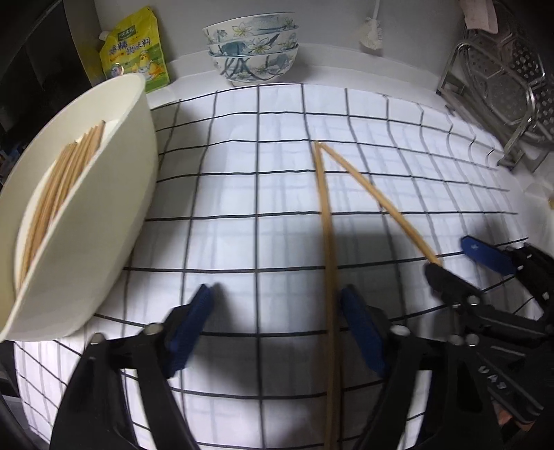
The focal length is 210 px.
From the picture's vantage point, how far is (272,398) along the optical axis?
9.2cm

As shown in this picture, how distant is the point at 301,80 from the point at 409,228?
248 mm

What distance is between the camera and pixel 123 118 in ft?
0.26

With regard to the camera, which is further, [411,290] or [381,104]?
[381,104]

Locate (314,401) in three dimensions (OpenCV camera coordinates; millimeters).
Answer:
(22, 96, 91)

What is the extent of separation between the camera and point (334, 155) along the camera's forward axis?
168 mm

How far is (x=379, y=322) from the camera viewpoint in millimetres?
76

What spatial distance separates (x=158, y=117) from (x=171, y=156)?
0.253 feet

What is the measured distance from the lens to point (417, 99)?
0.824 ft

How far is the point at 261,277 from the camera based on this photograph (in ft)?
0.41

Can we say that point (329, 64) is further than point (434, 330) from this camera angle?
Yes

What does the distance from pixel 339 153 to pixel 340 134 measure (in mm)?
28

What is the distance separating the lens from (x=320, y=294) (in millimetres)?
120

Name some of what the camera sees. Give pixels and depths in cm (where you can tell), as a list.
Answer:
- metal dish rack [502, 87]
- yellow-green seasoning pouch [133, 48]
- cream bowl [104, 194]: 7.9 cm

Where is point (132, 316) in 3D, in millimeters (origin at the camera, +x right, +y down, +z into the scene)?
(-97, 57, 110)

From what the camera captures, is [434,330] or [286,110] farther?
[286,110]

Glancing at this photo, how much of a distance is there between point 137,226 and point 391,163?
0.710 ft

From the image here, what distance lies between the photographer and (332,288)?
12.1 cm
